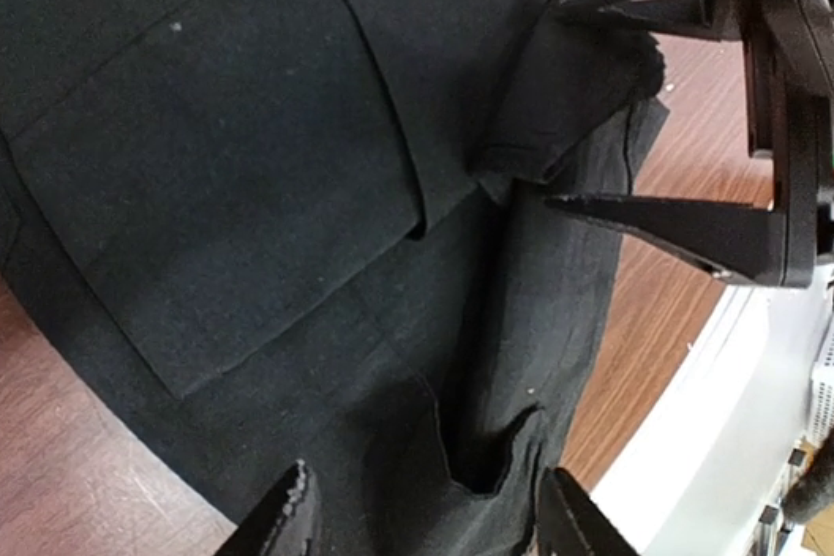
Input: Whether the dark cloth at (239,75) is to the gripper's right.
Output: no
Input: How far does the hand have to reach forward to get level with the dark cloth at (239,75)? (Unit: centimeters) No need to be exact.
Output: 8cm
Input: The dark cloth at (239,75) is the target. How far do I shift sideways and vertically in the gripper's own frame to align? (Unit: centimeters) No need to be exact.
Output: left by 5cm / up by 7cm
